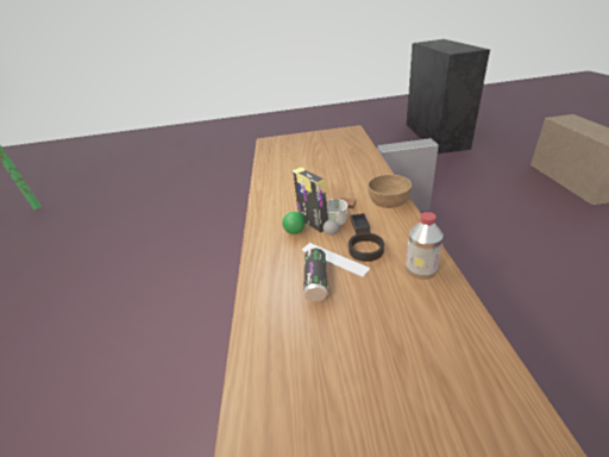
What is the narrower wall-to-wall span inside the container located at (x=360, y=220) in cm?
3.6

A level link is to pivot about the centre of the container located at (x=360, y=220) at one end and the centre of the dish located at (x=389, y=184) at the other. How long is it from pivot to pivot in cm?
17.0

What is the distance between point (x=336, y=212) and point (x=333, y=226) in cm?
5.3

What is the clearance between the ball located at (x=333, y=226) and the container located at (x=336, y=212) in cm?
1.4

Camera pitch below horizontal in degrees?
35

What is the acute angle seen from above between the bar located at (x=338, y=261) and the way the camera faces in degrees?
46

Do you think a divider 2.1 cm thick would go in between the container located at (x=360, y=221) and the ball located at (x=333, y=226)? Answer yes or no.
yes

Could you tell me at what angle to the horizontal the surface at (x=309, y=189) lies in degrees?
90

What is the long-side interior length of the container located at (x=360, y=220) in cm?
6.4

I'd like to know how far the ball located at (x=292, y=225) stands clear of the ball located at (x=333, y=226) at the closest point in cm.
5.3

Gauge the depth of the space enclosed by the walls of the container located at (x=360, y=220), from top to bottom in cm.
1.8

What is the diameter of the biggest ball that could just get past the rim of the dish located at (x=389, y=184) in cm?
12.5

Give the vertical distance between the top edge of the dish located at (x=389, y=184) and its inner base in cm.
5.2

